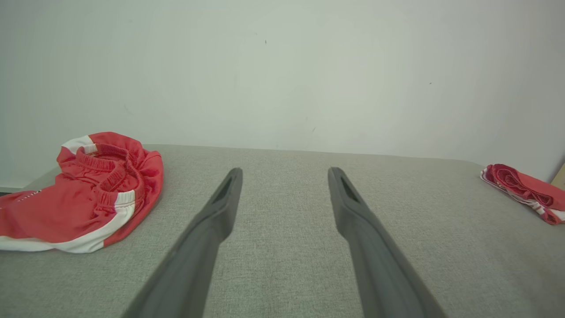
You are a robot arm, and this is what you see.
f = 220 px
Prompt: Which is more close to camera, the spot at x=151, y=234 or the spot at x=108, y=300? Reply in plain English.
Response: The spot at x=108, y=300 is in front.

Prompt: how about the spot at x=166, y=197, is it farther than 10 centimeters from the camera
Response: Yep

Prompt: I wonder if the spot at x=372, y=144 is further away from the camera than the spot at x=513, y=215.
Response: Yep

